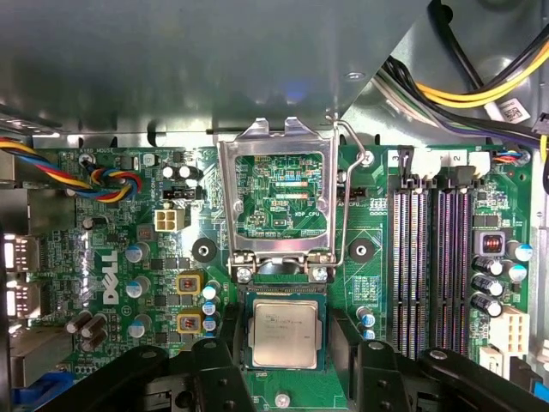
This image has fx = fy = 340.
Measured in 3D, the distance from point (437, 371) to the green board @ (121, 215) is 14.4 cm.
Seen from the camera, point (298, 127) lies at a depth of 13.0 cm.
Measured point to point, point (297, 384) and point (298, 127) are 12.1 cm apart.
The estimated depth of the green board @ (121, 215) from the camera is 16.3 cm.
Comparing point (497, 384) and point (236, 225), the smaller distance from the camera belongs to point (497, 384).
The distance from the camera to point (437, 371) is 9.9 cm.
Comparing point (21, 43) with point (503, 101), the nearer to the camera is point (21, 43).
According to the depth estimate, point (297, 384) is 16.5 cm from the camera.
